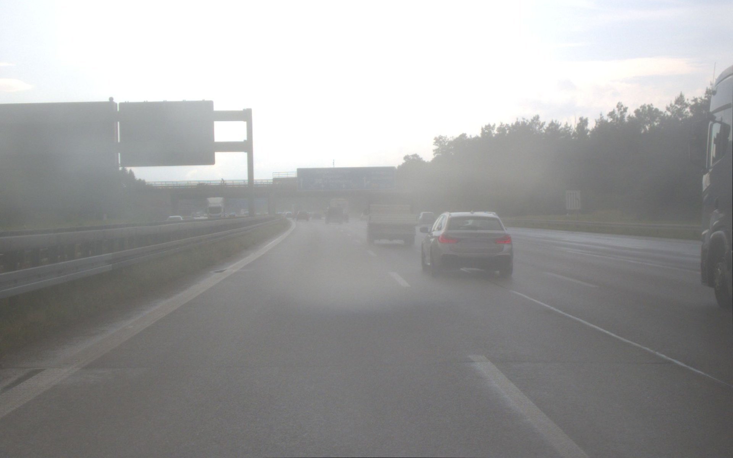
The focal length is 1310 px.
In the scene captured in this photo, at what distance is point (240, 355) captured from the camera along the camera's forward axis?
13627mm

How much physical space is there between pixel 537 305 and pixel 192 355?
595 inches

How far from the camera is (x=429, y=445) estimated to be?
845 cm

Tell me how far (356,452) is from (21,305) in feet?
33.3

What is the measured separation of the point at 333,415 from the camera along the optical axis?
9.54 m

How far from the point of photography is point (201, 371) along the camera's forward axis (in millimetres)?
12153

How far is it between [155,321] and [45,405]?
719 centimetres

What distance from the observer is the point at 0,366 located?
40.2ft

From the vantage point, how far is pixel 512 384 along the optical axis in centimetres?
1126

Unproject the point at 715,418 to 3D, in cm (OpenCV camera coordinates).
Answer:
(258, 142, 961)

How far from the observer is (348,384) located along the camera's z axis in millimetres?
11366

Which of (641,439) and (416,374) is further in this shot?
(416,374)

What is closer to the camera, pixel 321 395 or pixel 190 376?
pixel 321 395

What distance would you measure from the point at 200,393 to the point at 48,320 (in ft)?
18.6

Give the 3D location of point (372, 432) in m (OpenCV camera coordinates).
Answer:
(0.06, 1.41, 8.92)

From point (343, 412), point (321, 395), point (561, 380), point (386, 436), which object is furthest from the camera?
point (561, 380)

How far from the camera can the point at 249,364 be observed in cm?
1275

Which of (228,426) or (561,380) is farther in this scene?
(561,380)

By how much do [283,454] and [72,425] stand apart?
1.79 m

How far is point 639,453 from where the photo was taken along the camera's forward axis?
8.16m

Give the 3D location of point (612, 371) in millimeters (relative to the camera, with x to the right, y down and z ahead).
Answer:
(2313, 1356, 12163)

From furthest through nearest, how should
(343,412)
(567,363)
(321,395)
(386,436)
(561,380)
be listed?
1. (567,363)
2. (561,380)
3. (321,395)
4. (343,412)
5. (386,436)

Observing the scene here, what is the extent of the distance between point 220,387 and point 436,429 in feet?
8.85
